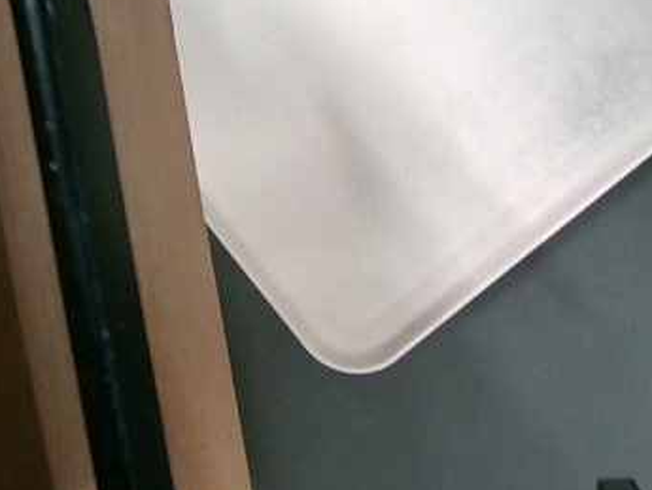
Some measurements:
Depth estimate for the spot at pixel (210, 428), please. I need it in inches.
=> Around 8.0 inches.
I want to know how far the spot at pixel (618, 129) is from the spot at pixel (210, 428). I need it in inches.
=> Around 9.4 inches.
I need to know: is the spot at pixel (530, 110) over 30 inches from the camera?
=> No.
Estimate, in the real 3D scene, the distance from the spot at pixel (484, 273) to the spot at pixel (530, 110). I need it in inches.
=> Around 3.3 inches.
